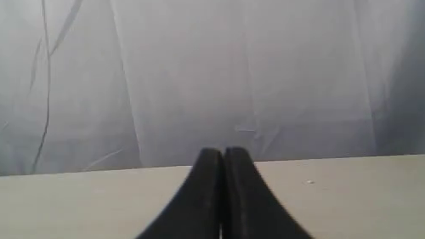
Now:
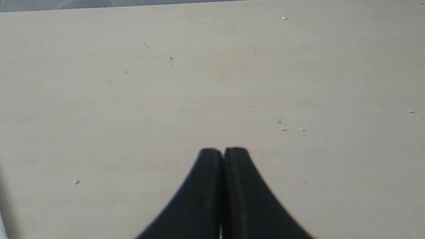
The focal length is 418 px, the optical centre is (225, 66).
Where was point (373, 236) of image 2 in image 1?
out of view
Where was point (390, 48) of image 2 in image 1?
[418, 218]
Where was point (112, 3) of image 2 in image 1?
[141, 162]
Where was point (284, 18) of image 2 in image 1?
[308, 181]
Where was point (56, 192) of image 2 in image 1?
out of view
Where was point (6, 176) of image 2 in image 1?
out of view
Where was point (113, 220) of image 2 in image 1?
out of view
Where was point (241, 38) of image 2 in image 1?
hidden
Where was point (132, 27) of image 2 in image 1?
[159, 190]
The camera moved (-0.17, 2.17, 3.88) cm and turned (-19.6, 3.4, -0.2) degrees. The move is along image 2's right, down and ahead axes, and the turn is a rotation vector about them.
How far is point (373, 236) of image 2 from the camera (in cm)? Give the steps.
Same point in image 1: out of view, so can't triangulate
Depth ~ 30.5 cm
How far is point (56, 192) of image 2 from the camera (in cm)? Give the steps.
Same point in image 1: out of view, so can't triangulate
Depth ~ 35.8 cm
